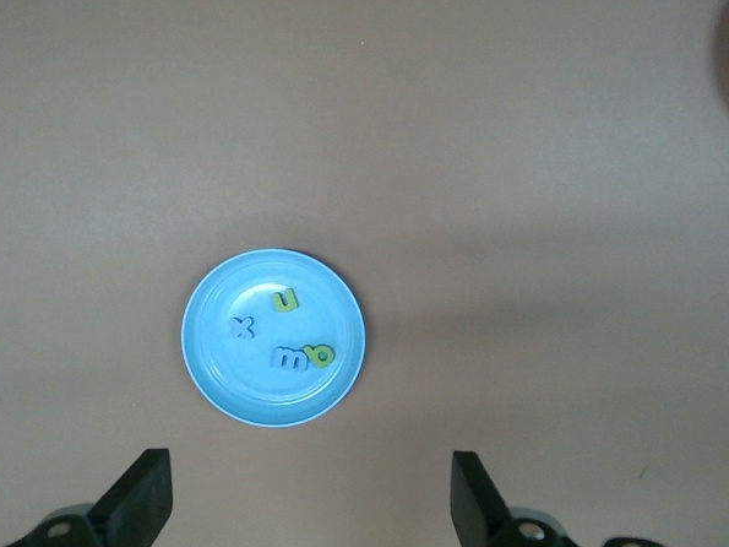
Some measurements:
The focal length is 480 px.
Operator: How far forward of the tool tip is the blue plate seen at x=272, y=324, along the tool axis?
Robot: 37.5 cm
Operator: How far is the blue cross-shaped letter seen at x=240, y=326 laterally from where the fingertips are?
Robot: Left 10.3 cm
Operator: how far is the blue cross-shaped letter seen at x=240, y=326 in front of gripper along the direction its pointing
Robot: 37.1 cm
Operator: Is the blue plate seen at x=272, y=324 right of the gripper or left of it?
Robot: Left
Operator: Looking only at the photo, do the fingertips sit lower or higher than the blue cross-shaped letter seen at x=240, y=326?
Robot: Lower
